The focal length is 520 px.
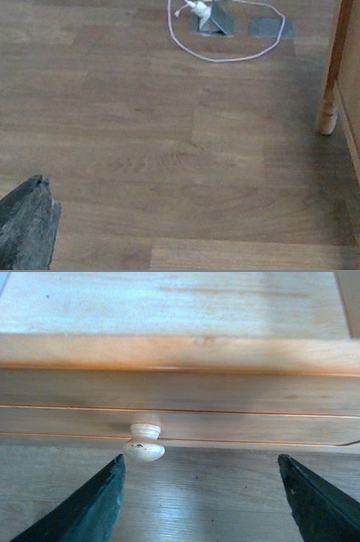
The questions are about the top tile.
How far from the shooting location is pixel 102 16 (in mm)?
1394

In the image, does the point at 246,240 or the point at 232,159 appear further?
the point at 232,159

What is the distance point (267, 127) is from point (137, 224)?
33.9 cm

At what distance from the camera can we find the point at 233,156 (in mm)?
944

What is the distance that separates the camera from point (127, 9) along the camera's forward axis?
142.6 cm

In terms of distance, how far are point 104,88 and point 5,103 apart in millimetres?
200

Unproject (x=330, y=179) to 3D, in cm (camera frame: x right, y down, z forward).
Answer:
(26.3, 7.6, 89.5)

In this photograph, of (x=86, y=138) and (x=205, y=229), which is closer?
(x=205, y=229)

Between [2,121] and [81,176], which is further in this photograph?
[2,121]

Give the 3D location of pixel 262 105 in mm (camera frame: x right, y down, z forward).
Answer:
(172, -63, 1069)

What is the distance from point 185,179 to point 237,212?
11.2cm

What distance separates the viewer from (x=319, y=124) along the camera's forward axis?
98.7 cm

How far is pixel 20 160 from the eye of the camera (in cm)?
93.8

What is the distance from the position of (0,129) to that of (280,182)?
0.535 meters

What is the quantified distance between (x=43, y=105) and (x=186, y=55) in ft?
1.190

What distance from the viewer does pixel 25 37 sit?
129.0 cm

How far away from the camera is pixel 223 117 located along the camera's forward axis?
1036 mm

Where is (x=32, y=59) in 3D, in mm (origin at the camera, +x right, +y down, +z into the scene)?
(-340, -178, 1210)

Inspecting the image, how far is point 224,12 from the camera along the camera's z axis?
4.652ft

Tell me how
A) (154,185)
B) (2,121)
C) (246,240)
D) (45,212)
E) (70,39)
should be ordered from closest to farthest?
(45,212), (246,240), (154,185), (2,121), (70,39)

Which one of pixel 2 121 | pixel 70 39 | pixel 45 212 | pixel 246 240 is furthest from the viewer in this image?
pixel 70 39

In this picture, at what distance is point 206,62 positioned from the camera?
120.6 centimetres

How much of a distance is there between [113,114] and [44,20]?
1.558ft
